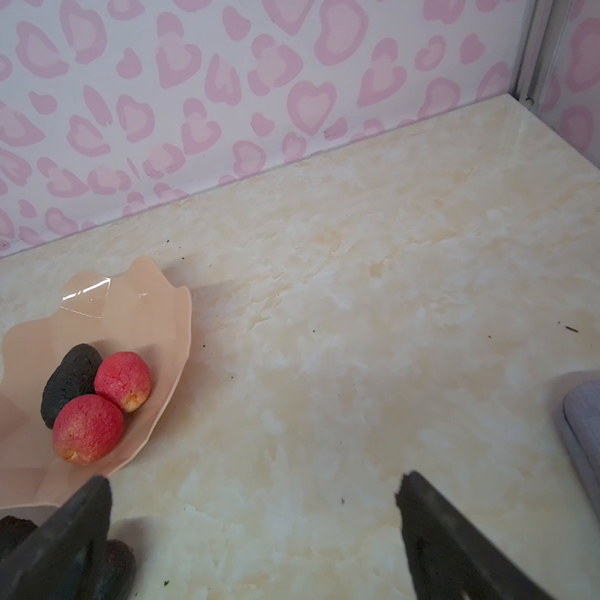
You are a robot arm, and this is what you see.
Along where the gripper points, the separation between its tips and the fruit bowl at column 129, row 311 is 30.0 centimetres.
In the left-right direction, the fruit bowl at column 129, row 311 is displaced from the claw by 14.4 centimetres to the left.
